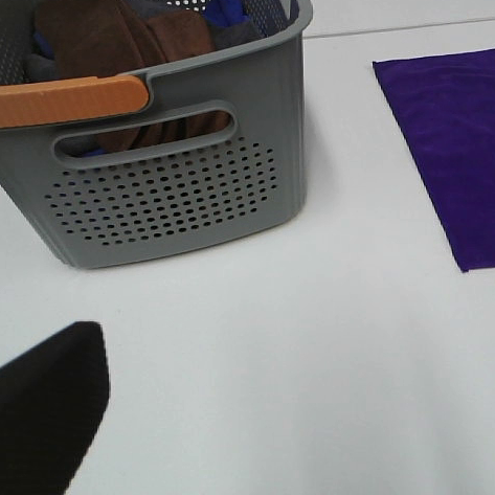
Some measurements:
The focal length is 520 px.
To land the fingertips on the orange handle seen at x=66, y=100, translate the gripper 142 millimeters to the left, 30 millimeters up and 210 millimeters forward.
